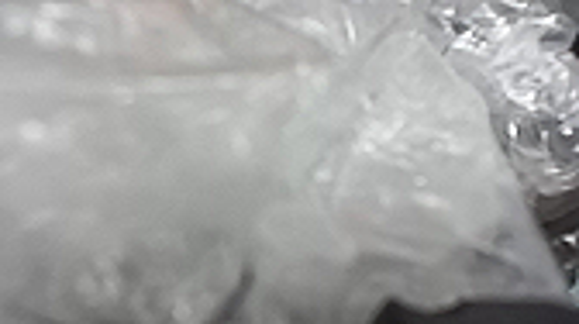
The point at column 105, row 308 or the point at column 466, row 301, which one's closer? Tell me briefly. Should be the point at column 466, row 301.
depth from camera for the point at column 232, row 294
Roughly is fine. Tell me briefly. It's roughly 5 in from the lens.
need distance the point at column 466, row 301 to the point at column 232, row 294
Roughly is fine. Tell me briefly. Roughly 3 in in a straight line.
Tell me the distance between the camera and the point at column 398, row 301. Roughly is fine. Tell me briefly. Around 4 in.
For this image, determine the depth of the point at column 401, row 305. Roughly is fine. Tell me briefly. Depth: 4 in.
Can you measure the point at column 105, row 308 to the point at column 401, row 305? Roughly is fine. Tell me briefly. I get 5 in.
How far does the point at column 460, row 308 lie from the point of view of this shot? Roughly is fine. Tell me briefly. About 4 in from the camera.
